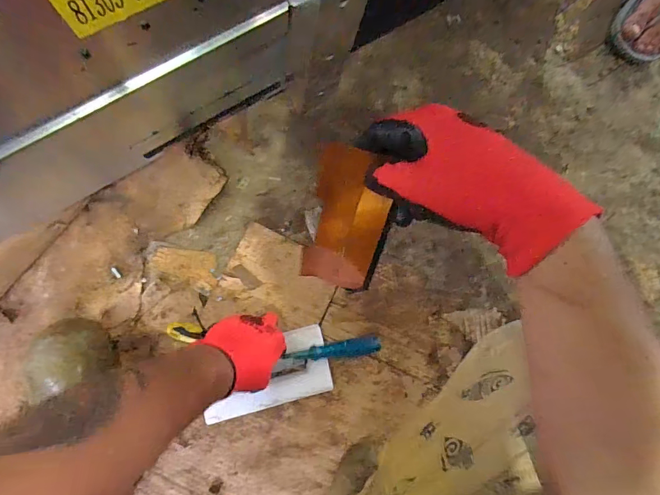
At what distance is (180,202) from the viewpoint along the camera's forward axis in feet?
1.87

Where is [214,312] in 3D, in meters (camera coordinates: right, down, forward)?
(-0.168, 0.095, 0.568)

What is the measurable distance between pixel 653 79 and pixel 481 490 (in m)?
0.72

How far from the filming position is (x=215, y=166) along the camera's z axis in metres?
0.56

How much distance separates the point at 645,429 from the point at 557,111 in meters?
0.57

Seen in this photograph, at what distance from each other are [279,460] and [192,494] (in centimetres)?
13.1

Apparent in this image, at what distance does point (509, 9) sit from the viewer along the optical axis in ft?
2.10

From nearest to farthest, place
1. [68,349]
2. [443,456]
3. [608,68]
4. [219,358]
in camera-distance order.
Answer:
[443,456] → [219,358] → [68,349] → [608,68]

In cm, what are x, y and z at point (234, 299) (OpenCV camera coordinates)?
(-14.0, 7.7, 57.3)

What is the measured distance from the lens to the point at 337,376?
0.58 metres

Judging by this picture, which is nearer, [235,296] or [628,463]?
[628,463]

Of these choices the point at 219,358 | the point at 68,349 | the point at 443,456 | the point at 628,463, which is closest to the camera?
the point at 628,463

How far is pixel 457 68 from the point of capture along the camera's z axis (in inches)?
24.72

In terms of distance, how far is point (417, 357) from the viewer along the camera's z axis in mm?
598

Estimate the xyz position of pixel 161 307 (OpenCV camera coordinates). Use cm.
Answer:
(-24.4, 8.7, 56.3)

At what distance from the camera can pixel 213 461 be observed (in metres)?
0.56

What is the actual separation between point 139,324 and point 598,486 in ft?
1.80

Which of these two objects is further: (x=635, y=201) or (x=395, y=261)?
(x=635, y=201)

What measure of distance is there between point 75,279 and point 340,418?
17.36 inches

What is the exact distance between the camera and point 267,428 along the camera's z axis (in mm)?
565

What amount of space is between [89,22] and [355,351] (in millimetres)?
479

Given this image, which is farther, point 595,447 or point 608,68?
point 608,68

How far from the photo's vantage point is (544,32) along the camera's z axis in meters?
0.63
